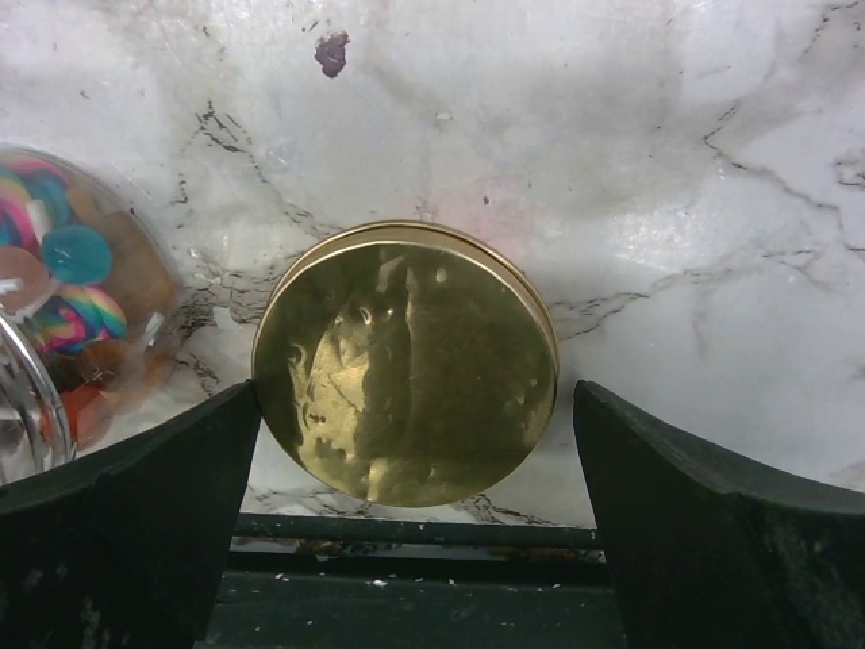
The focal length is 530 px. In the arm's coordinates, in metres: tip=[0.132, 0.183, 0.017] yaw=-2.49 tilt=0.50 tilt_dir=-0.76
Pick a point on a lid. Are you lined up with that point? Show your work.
Lid: pixel (406, 363)
Spot straight below the gripper: (416, 397)
Error right in the picture ≈ -0.001 m
Error up in the picture ≈ 0.015 m
Picture right, in the arm's axes = (cos(yaw), sin(yaw)) = (cos(-2.49), sin(-2.49)) = (-0.795, -0.606)
Picture up, in the arm's axes = (-sin(yaw), cos(yaw)) = (0.606, -0.795)
Move = error right * picture right + error up * picture up = -0.001 * (-0.795, -0.606) + 0.015 * (0.606, -0.795) = (0.010, -0.011) m
Target = tip + move = (0.132, 0.183) + (0.010, -0.011) = (0.142, 0.172) m
Distance to move = sqrt(0.010^2 + (-0.011)^2) = 0.015 m
Lined up (within 0.02 m)? 0.015 < 0.02, so yes
